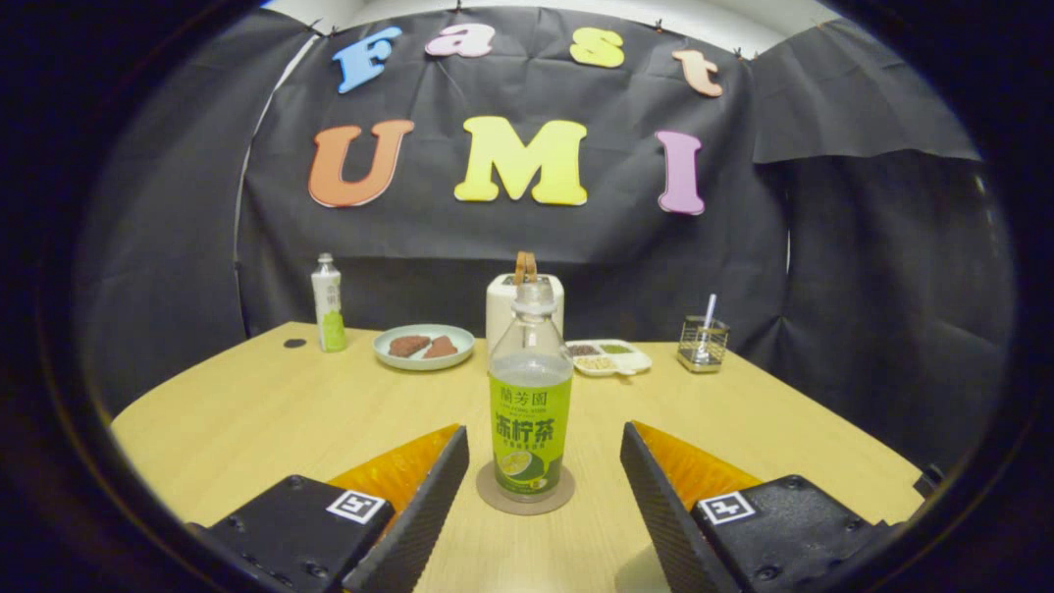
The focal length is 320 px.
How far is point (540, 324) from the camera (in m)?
0.22
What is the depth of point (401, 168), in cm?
68.3
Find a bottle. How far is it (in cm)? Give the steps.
Position in the image: (530, 360)
Endpoints: (490, 392), (570, 390)
Span in the image = sqrt((570 - 490)^2 + (392 - 390)^2) = 80 px
Physical span ≈ 5.6 cm
Depth = focal length * physical span / span in the image = 320 * 5.6 / 80 = 22.4 cm
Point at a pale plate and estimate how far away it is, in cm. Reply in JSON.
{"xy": [412, 363], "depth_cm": 47.8}
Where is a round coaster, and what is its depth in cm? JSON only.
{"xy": [487, 486], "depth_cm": 24.2}
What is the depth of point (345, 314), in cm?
71.5
